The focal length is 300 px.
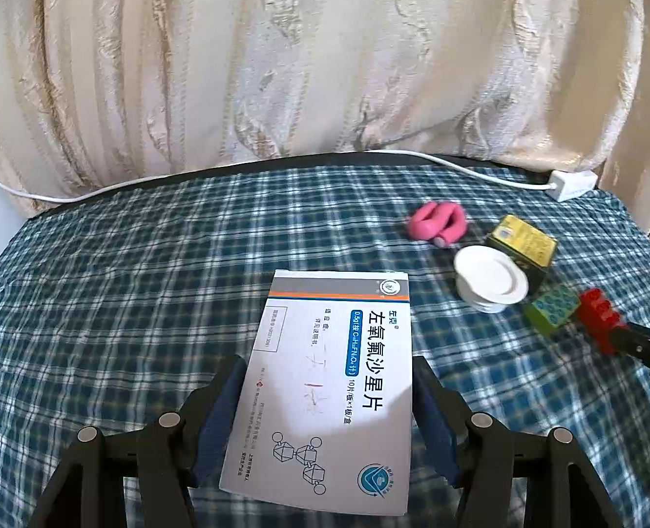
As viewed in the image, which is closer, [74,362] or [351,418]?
[351,418]

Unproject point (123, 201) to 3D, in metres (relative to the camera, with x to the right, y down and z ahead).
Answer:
(-0.286, -0.094, 0.353)

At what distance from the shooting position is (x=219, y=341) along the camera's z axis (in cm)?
19.4

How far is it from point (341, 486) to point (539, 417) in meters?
0.154

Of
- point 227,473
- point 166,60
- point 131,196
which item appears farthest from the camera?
point 131,196

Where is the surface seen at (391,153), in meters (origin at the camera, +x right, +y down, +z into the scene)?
(0.101, -0.169, 0.431)

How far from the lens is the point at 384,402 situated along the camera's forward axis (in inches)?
3.64

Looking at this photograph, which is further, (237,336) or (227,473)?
(237,336)

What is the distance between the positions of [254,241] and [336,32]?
0.937ft

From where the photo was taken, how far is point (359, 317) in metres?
0.117

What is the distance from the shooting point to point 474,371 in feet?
0.568

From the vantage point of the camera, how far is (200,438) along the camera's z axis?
6.5cm

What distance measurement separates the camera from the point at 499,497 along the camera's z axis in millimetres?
41

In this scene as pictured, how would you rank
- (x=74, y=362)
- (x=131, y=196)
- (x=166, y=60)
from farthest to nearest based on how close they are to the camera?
(x=131, y=196) → (x=166, y=60) → (x=74, y=362)

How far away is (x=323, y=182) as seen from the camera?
0.362 meters

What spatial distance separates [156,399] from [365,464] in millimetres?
146

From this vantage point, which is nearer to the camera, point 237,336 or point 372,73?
point 237,336

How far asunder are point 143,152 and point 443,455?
1.609 ft

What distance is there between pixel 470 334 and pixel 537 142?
16.36 inches

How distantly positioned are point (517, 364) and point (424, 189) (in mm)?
247

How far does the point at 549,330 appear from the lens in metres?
0.184

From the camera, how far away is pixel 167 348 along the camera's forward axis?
187 millimetres

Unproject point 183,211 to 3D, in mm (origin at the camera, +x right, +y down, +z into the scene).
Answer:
(-167, -64, 324)
